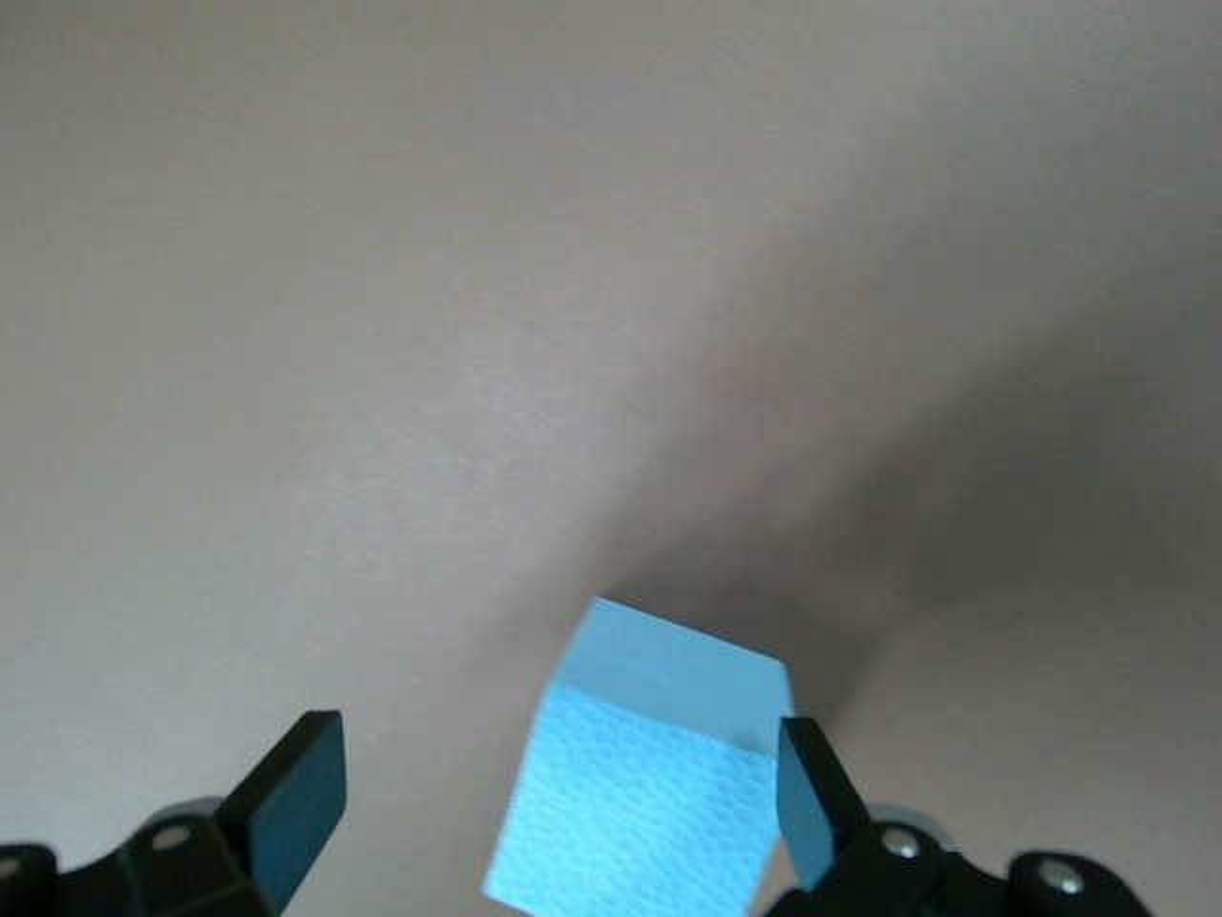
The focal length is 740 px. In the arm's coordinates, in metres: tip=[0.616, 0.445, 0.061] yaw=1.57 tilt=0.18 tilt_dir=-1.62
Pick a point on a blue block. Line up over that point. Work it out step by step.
Blue block: at (650, 784)
Where the gripper would land: (567, 730)
Offset right in the picture ≈ 0.019 m
Offset up in the picture ≈ -0.010 m
Picture right, in the arm's axes = (cos(yaw), sin(yaw)) = (cos(1.57), sin(1.57)) = (0.001, 1.000)
Picture up, in the arm's axes = (-sin(yaw), cos(yaw)) = (-1.000, 0.001)
Move = offset right * picture right + offset up * picture up = 0.019 * (0.001, 1.000) + (-0.010) * (-1.000, 0.001) = (0.010, 0.019) m
New position = tip + move = (0.616, 0.445) + (0.010, 0.019) = (0.626, 0.464) m
Length of the move = sqrt(0.010^2 + 0.019^2) = 0.021 m
Lined up before moving (within 0.02 m)? 0.021 >= 0.02, so no
